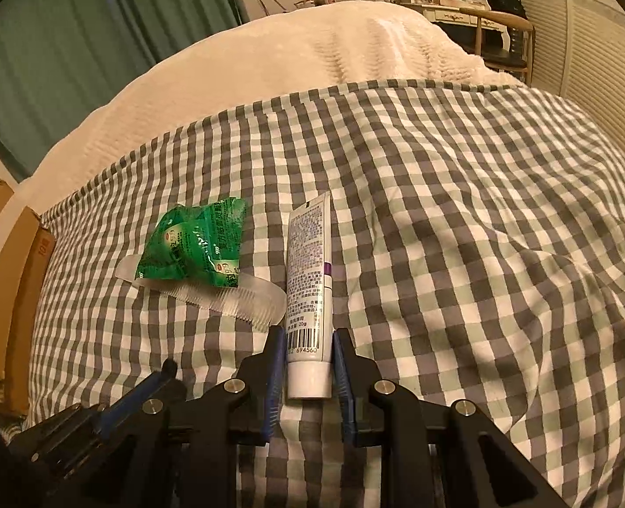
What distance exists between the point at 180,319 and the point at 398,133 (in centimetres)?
19.7

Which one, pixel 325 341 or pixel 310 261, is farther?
pixel 310 261

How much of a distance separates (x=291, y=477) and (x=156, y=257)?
0.147m

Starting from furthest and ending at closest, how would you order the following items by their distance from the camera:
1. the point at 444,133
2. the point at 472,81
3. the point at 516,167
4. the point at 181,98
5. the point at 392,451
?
1. the point at 181,98
2. the point at 472,81
3. the point at 444,133
4. the point at 516,167
5. the point at 392,451

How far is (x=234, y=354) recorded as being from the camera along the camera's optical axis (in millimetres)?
128

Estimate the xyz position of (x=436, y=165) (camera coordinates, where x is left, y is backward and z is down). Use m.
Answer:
(-0.082, -0.159, -0.059)

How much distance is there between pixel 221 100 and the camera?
0.268m

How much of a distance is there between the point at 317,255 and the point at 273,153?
0.119 m

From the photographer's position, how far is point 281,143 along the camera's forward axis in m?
0.216

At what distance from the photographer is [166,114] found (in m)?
0.280

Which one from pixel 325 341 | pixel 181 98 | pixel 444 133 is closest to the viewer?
pixel 325 341

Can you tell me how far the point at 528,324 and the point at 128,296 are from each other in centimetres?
25.2

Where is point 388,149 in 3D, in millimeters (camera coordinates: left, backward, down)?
(-53, -175, -73)

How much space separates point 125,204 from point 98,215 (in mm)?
52

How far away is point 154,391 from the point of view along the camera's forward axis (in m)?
0.117

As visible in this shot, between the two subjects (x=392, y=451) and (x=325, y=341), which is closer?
(x=392, y=451)

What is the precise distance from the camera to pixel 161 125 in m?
0.274

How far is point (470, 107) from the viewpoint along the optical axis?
7.48 inches

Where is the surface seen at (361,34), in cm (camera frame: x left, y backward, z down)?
(-7.1, -28.8, -31.4)

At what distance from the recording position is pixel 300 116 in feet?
0.733

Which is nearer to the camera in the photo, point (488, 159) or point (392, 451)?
point (392, 451)

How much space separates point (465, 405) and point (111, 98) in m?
2.093

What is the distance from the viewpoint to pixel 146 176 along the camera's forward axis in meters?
0.242
